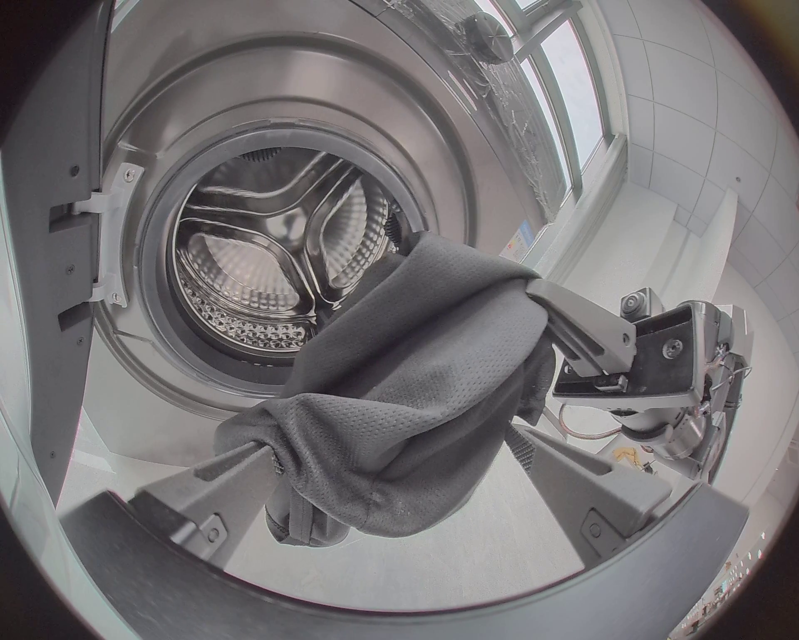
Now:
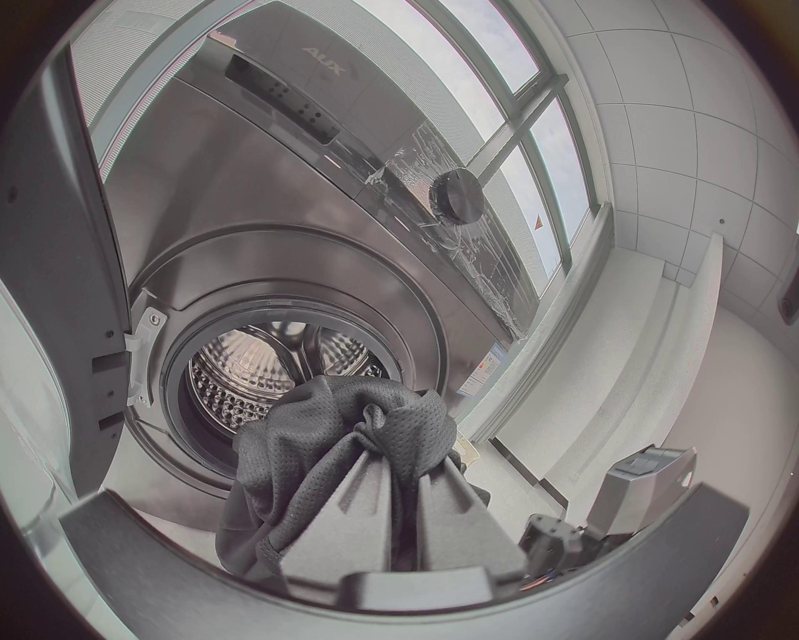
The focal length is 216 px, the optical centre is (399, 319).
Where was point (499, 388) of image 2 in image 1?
hidden
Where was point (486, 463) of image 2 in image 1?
hidden
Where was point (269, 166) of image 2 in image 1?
out of view
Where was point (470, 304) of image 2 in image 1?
[503, 159]
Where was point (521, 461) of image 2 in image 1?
hidden
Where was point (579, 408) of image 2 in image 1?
hidden
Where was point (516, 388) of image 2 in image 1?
hidden
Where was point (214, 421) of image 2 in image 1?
[208, 328]
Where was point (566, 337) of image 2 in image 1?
[574, 266]
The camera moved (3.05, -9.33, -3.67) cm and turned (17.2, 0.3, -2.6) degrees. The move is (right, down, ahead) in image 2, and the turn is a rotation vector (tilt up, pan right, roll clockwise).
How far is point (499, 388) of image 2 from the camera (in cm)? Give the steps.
Same point in image 1: hidden, so can't triangulate
Depth by eye: about 176.9 cm
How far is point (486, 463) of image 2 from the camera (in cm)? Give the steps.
Same point in image 1: hidden, so can't triangulate
Depth by eye: about 169.3 cm
